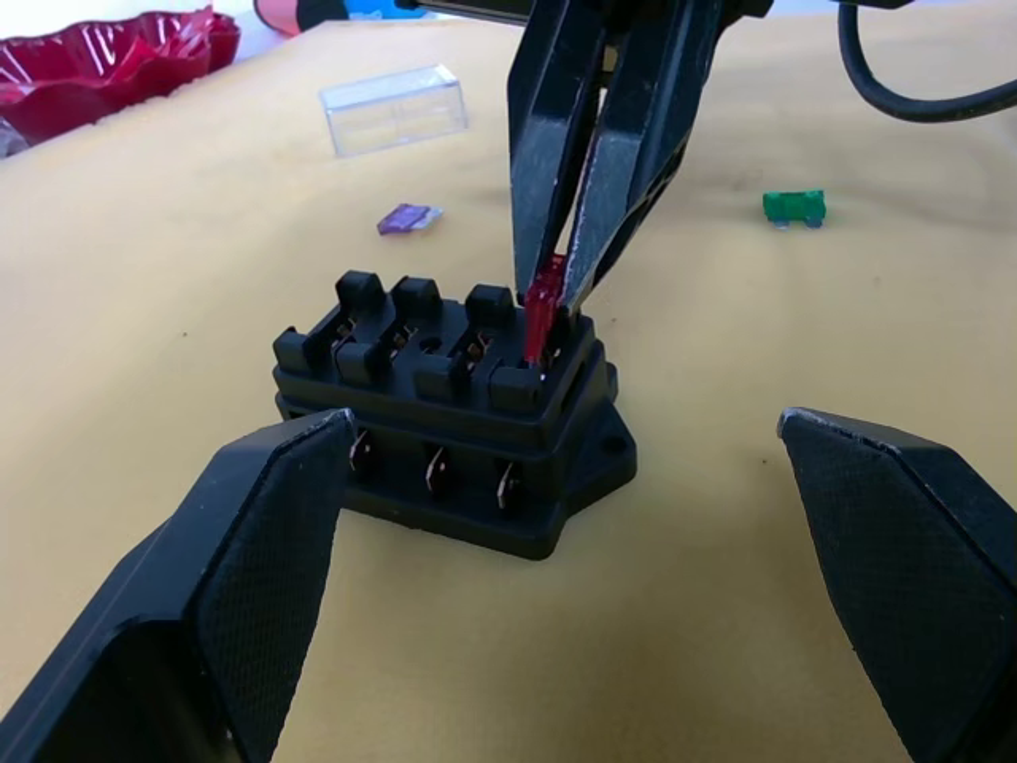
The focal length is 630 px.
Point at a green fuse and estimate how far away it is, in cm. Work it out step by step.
Location: (806, 205)
Endpoints: (765, 212), (825, 208)
Span in pixels = √((825 − 765)² + (212 − 208)²) = 60 px
Real span ≈ 1.9 cm
Depth = focal length × real span ÷ span in pixels = 630 × 1.9 ÷ 60 = 19.9 cm
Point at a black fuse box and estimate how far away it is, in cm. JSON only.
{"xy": [482, 449], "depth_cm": 11.8}
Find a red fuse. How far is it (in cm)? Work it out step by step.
Location: (545, 290)
Endpoints: (526, 362), (553, 255)
Span in pixels = √((553 − 526)² + (362 − 255)²) = 110 px
Real span ≈ 2.1 cm
Depth = focal length × real span ÷ span in pixels = 630 × 2.1 ÷ 110 = 12.0 cm
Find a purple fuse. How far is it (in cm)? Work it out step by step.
Location: (407, 218)
Endpoints: (381, 220), (438, 215)
Span in pixels = √((438 − 381)² + (220 − 215)²) = 57 px
Real span ≈ 2.1 cm
Depth = focal length × real span ÷ span in pixels = 630 × 2.1 ÷ 57 = 23.2 cm
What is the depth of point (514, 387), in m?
0.11
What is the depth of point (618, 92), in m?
0.11
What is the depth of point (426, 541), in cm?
12.6
